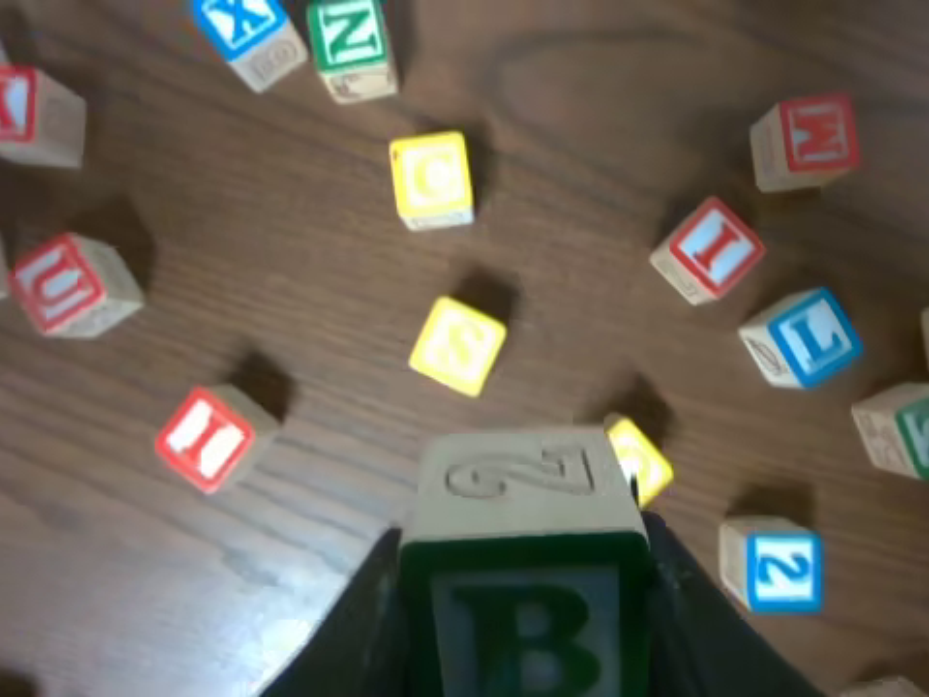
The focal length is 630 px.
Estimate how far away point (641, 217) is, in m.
0.28
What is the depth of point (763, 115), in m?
0.28
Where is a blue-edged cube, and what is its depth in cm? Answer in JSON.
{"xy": [802, 339], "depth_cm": 24.8}
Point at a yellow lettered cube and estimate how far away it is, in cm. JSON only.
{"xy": [647, 465], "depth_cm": 24.5}
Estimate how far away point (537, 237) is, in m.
0.28
